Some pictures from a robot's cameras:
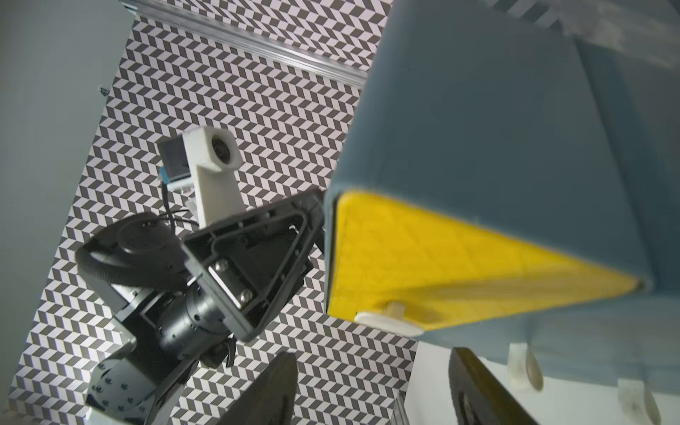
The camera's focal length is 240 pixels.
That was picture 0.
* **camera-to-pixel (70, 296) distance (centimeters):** 59.3
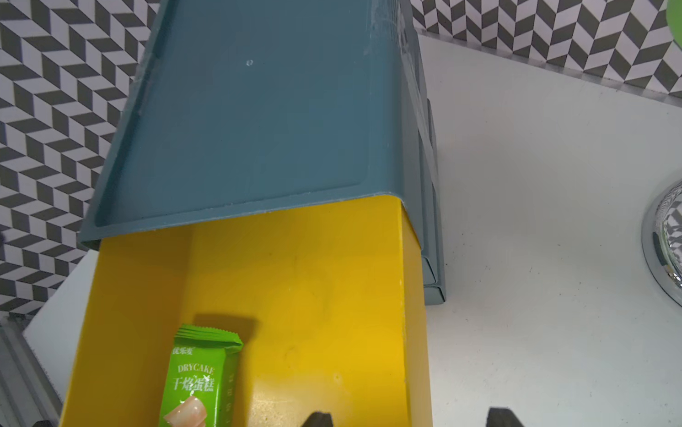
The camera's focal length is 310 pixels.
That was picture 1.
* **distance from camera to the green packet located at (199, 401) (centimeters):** 19.7
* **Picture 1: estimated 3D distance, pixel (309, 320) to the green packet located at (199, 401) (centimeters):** 8.3
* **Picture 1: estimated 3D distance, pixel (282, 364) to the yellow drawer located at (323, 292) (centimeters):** 5.0
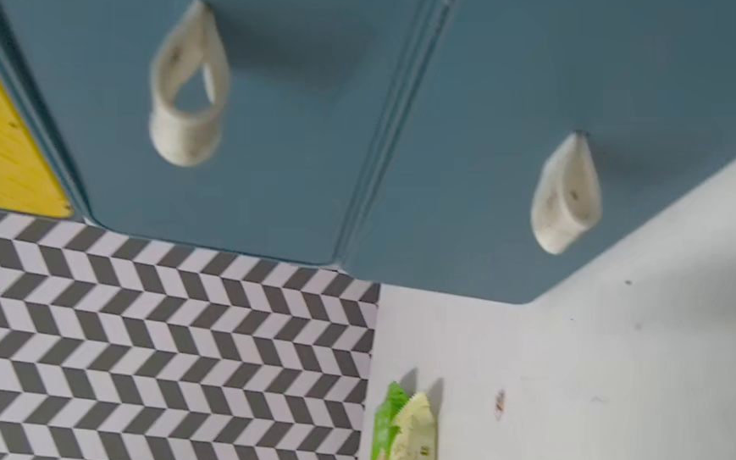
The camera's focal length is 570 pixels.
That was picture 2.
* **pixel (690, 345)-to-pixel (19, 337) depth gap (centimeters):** 39.5
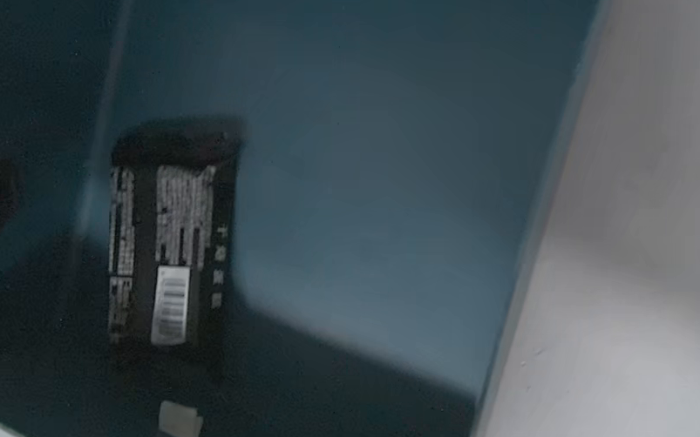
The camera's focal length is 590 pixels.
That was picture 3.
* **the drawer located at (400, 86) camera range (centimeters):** 20.1
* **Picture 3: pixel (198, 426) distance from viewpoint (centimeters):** 20.8
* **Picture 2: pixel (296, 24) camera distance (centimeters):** 9.6
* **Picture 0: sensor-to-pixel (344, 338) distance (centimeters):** 63.7
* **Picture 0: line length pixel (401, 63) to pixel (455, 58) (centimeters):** 1.7
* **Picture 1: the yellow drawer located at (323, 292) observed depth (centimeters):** 20.5
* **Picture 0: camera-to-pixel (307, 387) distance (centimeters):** 63.1
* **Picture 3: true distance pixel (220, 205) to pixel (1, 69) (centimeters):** 8.8
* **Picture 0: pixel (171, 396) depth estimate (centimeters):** 23.8
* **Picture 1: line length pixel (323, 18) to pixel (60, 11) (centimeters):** 44.5
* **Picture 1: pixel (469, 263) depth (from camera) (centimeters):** 32.4
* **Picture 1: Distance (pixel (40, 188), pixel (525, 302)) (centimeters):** 69.2
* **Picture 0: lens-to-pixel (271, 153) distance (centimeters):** 64.3
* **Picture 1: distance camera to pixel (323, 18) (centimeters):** 19.7
